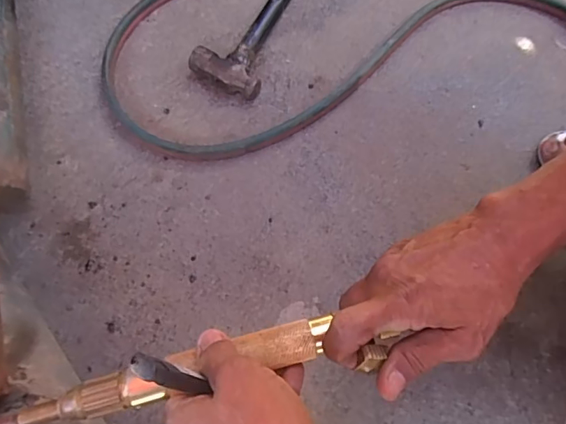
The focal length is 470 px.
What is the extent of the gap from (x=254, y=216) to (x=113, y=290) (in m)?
0.20

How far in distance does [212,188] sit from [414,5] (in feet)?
1.37

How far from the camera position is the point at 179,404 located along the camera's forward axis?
0.918 ft

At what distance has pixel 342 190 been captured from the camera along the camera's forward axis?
0.61 meters

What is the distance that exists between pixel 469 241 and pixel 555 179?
0.07m

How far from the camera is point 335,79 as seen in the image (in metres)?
0.67

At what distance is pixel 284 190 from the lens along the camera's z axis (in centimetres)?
62.1

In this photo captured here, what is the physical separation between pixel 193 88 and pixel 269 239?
254 millimetres

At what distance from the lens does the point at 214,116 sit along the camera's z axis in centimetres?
66.3

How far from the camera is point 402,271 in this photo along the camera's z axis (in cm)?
31.4

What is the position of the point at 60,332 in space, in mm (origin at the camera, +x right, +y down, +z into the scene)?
(-263, 142, 570)

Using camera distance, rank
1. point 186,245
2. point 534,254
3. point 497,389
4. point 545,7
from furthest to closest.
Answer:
1. point 545,7
2. point 186,245
3. point 497,389
4. point 534,254

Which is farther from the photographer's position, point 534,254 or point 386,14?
point 386,14

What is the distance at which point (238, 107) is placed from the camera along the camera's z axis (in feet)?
2.18

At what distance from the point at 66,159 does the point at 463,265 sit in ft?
1.79

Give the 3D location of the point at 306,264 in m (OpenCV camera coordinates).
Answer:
(0.029, 0.064, 0.586)

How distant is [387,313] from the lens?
299 millimetres

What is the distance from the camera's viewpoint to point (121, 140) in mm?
655

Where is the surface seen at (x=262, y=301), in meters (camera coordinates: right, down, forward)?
(-0.024, 0.107, 0.577)

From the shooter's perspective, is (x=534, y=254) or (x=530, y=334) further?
(x=530, y=334)

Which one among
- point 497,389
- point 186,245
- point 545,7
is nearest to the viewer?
point 497,389

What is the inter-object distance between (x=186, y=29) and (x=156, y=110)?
0.14 m

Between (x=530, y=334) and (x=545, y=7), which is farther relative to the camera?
(x=545, y=7)
